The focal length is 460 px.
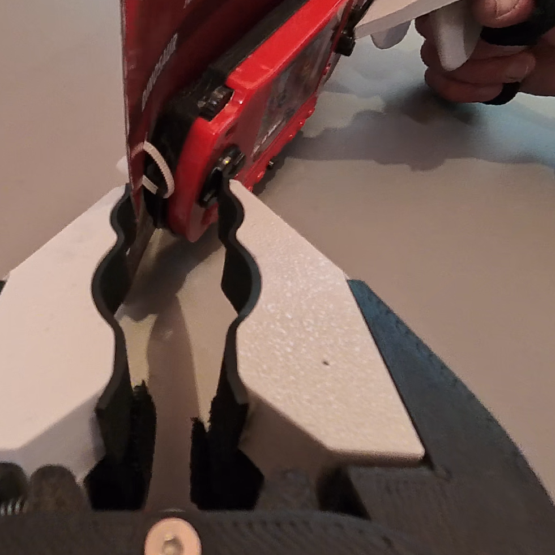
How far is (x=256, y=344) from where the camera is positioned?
81 millimetres

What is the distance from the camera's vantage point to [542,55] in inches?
11.66

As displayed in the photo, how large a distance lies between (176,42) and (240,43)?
0.102 feet

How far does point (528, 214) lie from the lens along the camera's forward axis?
0.985ft

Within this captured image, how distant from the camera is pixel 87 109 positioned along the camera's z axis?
0.701ft

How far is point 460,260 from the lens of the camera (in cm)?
26.1

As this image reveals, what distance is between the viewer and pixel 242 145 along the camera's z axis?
5.80 inches

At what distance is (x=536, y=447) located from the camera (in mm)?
224

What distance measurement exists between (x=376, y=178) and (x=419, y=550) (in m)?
0.231

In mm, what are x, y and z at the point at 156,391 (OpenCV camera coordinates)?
(-48, 41, 168)

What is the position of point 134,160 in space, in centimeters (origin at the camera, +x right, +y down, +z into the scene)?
(-3.9, -3.1, 11.3)

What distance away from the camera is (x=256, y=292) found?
0.092 metres

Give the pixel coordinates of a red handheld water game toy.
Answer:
(256,102)
